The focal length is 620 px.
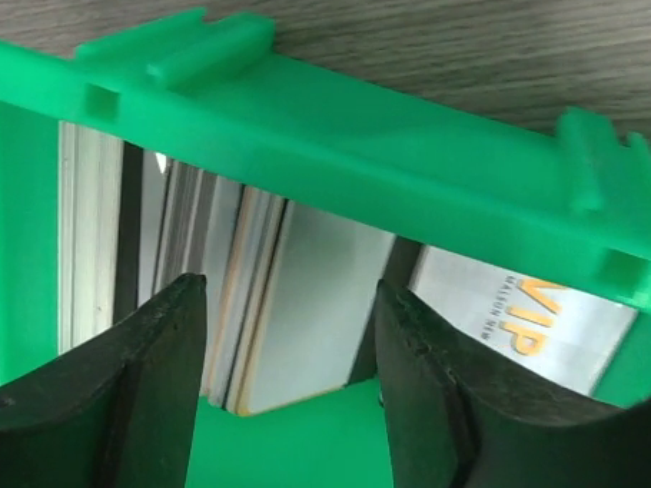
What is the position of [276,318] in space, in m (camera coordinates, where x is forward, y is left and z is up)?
(0.166, 0.013, -0.020)

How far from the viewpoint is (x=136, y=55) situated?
119 millimetres

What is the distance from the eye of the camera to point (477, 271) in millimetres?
167

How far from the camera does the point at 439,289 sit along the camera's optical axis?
17.2cm

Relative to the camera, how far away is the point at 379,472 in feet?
0.603

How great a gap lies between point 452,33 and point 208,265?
8.7cm

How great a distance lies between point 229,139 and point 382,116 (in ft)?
0.160

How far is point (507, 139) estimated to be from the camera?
0.143 m

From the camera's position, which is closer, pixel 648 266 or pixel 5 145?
pixel 648 266

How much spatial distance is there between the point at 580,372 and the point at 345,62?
0.105 metres

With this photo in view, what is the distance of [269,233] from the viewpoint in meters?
0.152

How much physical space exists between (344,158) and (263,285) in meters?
0.068

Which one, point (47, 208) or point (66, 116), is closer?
point (66, 116)

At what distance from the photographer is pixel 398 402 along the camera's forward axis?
112 millimetres

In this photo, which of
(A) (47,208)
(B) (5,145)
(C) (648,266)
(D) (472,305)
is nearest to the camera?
(C) (648,266)

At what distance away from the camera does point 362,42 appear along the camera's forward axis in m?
0.165

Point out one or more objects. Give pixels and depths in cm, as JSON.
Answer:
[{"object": "tray", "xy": [381, 138], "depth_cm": 12.2}]

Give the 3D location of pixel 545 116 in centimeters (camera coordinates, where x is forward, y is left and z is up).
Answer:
(16.1, -5.7, 3.3)
